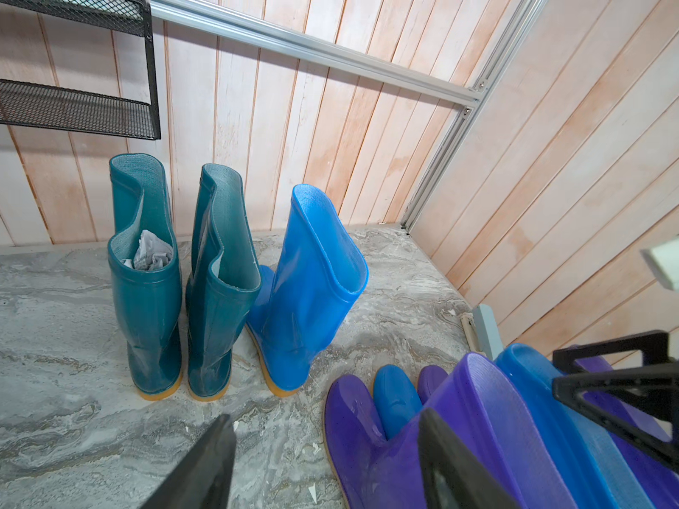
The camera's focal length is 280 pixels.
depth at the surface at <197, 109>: 48.4 cm
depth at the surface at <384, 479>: 29.3 cm
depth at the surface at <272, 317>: 39.2 cm
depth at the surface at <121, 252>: 21.8 cm
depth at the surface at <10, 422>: 30.9 cm
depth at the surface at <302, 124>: 60.2 cm
